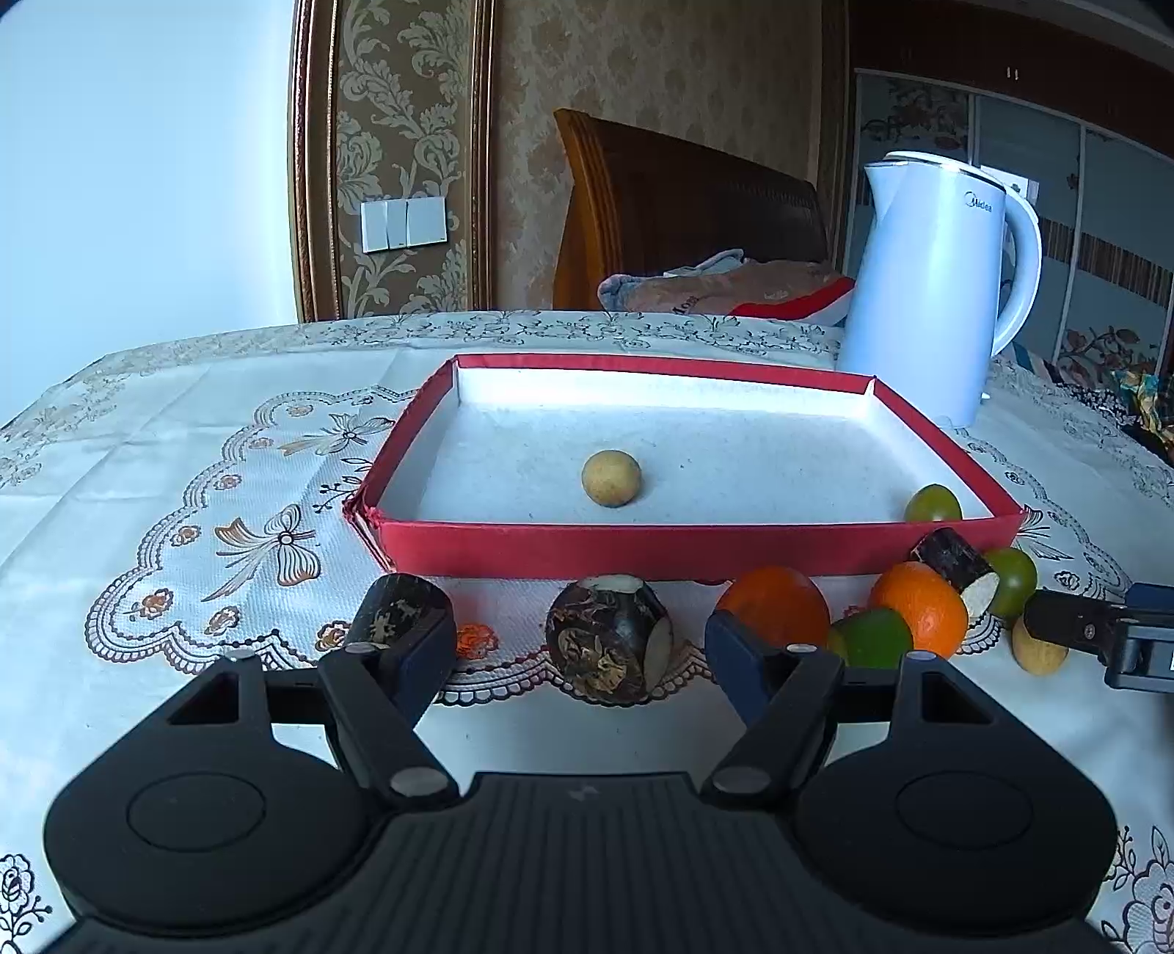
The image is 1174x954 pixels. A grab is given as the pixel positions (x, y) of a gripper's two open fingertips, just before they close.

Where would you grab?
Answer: [[527, 605], [700, 721]]

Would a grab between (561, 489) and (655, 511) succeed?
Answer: Yes

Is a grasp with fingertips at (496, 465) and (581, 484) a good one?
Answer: No

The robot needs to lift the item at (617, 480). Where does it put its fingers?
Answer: [[582, 531], [646, 470]]

